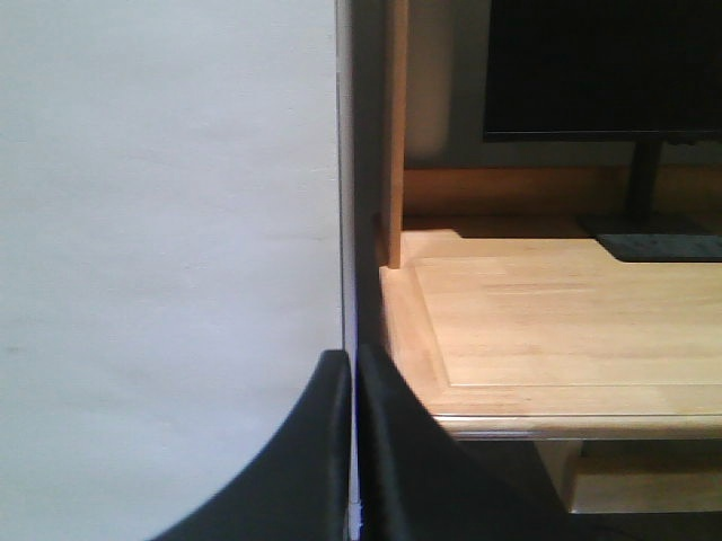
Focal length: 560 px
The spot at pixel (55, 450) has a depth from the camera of 84.1 centimetres.
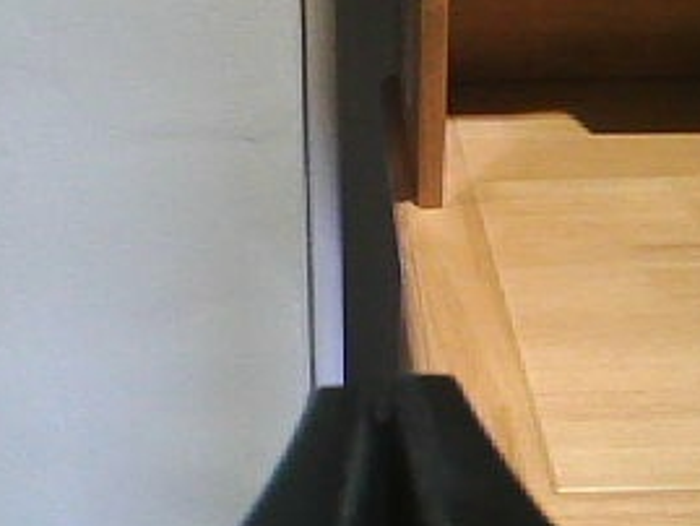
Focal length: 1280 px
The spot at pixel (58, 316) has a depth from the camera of 75.1 centimetres.
